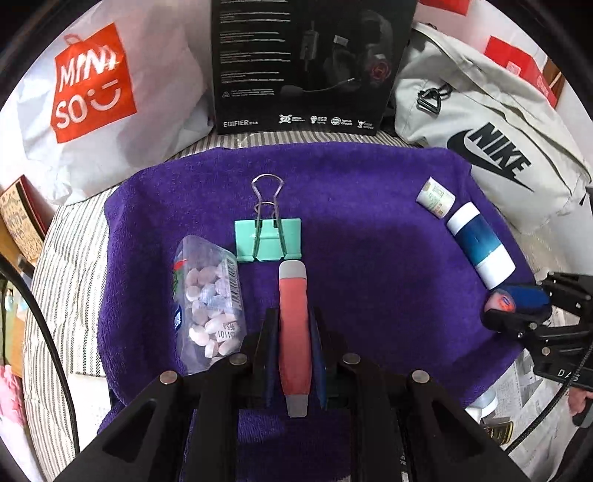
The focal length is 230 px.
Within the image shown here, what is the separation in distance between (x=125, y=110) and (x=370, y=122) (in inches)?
10.83

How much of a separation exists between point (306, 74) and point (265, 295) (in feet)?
0.735

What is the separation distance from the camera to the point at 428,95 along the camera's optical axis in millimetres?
196

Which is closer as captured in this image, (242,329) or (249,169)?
(242,329)

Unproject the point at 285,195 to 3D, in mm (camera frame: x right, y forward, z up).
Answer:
(-6, 176, 49)

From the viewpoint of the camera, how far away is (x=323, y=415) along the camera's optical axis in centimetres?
10.1

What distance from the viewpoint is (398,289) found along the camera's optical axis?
14.5cm

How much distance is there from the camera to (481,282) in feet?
0.503

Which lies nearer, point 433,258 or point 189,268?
point 189,268

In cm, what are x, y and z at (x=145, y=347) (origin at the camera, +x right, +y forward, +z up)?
(-8.0, 9.8, -4.9)

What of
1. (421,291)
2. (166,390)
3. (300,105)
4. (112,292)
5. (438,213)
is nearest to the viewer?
(166,390)

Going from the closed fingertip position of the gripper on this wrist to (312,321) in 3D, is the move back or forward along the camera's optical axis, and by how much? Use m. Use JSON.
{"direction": "back", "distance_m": 0.023}

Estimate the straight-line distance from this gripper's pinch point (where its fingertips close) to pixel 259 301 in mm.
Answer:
21

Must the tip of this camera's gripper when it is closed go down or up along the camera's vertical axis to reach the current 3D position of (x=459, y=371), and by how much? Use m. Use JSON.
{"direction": "down", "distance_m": 0.046}

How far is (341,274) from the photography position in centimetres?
14.7

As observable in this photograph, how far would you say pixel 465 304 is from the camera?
0.142 meters

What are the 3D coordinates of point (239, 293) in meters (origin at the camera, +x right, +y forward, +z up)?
(-0.029, 0.120, -0.020)

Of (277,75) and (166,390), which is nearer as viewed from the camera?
(166,390)

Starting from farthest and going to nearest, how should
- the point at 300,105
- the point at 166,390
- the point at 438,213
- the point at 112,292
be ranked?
the point at 300,105 → the point at 438,213 → the point at 112,292 → the point at 166,390

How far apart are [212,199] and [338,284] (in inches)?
4.36

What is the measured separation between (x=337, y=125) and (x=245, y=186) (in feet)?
0.541

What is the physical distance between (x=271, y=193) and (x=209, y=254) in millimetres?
86

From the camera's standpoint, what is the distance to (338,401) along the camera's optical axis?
0.064m

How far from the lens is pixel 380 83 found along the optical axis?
0.647 feet

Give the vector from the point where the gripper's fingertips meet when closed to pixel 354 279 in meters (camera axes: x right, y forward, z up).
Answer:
(0.041, 0.016, 0.020)

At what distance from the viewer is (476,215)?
0.149m

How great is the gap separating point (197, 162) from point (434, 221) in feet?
0.695
